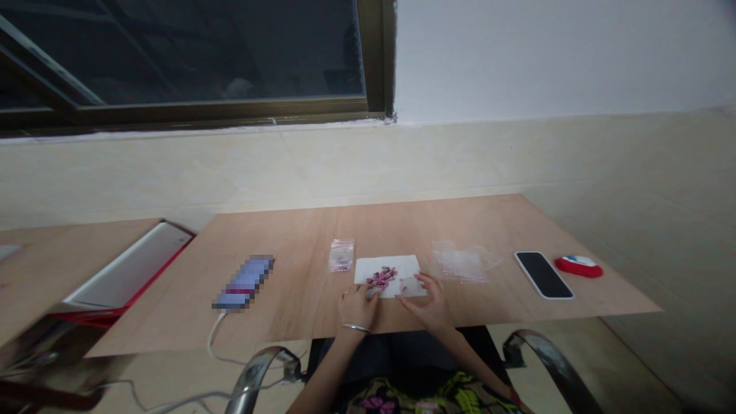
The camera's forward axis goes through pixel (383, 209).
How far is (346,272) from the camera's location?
51.0 cm

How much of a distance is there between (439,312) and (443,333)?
0.041m

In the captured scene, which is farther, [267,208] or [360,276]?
[267,208]

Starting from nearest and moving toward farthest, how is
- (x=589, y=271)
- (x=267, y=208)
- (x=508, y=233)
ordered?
(x=589, y=271), (x=508, y=233), (x=267, y=208)

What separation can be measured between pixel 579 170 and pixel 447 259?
628mm

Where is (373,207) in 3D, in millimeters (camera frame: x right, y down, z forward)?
(-38, -11, 721)

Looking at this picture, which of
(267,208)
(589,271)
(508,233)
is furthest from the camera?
(267,208)

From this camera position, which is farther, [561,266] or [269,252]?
[269,252]

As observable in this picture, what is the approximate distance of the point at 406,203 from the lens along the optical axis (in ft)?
2.401

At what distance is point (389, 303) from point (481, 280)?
0.239 m

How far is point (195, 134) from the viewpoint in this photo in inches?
19.21

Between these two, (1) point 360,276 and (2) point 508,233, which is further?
(2) point 508,233

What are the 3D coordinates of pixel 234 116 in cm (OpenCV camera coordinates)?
(-37.1, -30.4, 46.4)

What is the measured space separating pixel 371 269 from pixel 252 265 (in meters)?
0.321

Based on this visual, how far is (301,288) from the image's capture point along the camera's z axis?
0.480 metres

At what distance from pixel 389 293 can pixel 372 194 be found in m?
0.418

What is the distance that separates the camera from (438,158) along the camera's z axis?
1.949ft

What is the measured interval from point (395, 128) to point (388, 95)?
0.309 ft

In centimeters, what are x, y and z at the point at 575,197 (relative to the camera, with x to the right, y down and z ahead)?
(75.1, -6.3, 73.6)

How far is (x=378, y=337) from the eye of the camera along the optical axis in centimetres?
43.8

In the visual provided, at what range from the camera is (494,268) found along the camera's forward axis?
49.5 cm

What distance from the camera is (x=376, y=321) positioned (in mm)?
413

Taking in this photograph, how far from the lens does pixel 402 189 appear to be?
68.0cm
